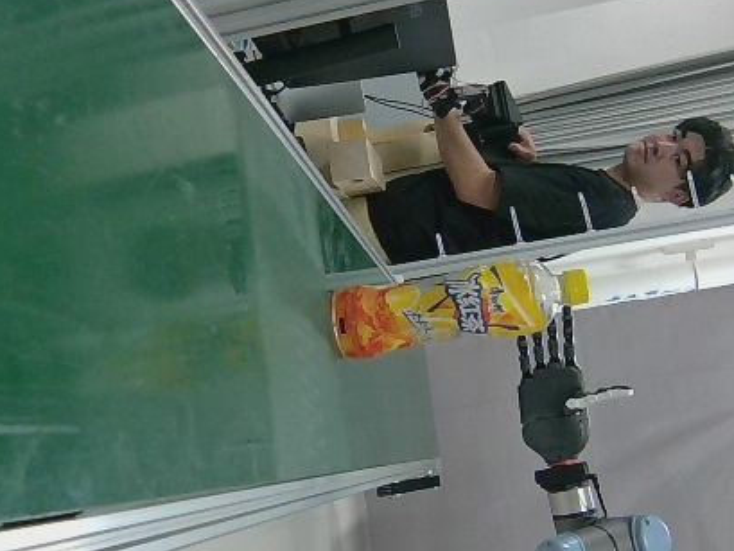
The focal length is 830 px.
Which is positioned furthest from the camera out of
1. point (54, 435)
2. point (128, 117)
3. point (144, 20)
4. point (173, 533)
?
point (144, 20)

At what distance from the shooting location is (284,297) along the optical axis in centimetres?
55.0

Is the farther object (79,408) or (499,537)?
(499,537)

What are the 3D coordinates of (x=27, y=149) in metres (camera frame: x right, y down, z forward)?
(-0.103, -0.038, 0.254)

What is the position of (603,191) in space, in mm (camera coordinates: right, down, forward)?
(543, -193, 1914)

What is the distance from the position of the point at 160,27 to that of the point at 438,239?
152.5 cm

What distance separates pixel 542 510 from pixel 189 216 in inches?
56.02

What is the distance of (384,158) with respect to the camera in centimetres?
227.0

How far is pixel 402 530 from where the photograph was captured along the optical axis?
1699 millimetres

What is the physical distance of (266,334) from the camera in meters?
0.494

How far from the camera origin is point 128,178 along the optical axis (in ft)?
1.080

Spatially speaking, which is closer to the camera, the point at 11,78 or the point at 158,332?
the point at 11,78

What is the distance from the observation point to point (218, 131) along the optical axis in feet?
1.517

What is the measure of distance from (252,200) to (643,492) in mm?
1362

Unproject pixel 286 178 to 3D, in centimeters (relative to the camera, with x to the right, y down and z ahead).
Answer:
(-6.1, -7.3, 62.9)

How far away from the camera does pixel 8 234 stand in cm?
23.3

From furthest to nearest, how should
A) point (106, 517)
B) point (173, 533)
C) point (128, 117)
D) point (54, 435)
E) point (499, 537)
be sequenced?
point (499, 537) → point (128, 117) → point (173, 533) → point (106, 517) → point (54, 435)

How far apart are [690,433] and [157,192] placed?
1.507m

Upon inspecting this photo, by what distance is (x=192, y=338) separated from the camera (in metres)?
0.369

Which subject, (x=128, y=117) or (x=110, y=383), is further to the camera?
(x=128, y=117)

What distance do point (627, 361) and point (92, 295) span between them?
5.071 ft

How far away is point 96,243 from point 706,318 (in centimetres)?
158.1

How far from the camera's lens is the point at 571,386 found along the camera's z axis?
135.4cm
